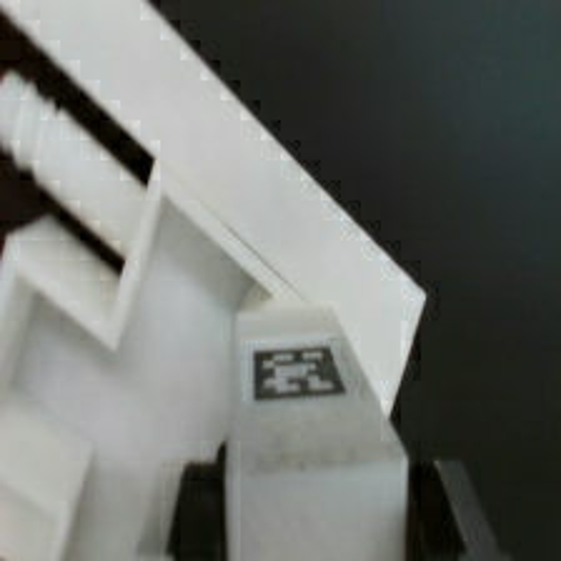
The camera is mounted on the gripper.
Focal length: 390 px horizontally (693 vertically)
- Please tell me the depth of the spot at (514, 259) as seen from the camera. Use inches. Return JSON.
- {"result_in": 7.0}
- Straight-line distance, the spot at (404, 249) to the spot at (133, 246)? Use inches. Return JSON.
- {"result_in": 4.2}
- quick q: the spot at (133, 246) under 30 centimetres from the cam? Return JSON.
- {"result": true}
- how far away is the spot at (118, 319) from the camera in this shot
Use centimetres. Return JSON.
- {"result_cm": 13.1}
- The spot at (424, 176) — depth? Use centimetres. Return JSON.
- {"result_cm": 16.7}
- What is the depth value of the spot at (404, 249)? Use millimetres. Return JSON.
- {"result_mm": 168}
